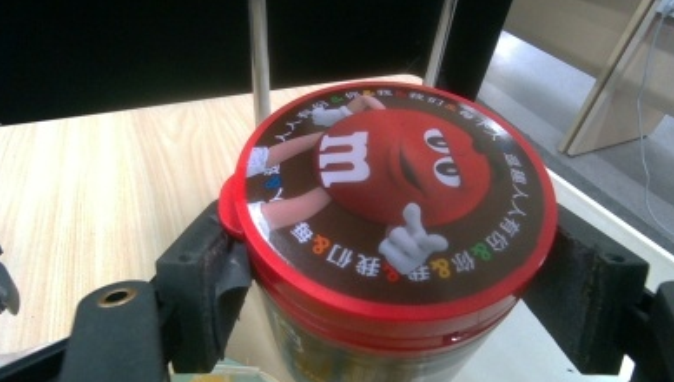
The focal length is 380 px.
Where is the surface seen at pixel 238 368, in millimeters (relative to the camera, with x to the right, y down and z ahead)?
(-46, 83, 177)

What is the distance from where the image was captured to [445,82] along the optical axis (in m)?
1.38

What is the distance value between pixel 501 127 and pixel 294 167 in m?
0.05

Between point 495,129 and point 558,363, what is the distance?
0.20 meters

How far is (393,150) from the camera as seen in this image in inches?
3.26

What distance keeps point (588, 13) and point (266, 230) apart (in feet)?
5.87

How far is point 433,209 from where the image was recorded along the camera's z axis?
0.07m

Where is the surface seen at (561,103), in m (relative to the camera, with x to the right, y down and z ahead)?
(1.207, -0.471, 1.988)

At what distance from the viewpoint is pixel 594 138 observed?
159.2 cm

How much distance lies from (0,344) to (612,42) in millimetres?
1788

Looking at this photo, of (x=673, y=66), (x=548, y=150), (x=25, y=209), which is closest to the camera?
(x=25, y=209)

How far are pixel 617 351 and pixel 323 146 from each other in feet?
0.23

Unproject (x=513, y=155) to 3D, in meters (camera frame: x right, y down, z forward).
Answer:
(0.040, -0.008, 0.084)

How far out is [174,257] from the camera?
0.07 metres

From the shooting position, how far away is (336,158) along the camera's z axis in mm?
81

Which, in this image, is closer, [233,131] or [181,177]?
[181,177]

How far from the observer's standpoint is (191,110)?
1.484ft

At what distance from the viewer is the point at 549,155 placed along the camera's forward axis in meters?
1.62

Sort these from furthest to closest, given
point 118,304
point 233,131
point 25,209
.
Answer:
point 233,131
point 25,209
point 118,304

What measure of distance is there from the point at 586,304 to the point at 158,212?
1.069 feet

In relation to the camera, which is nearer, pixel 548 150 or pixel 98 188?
pixel 98 188

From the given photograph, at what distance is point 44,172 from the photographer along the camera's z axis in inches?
13.97
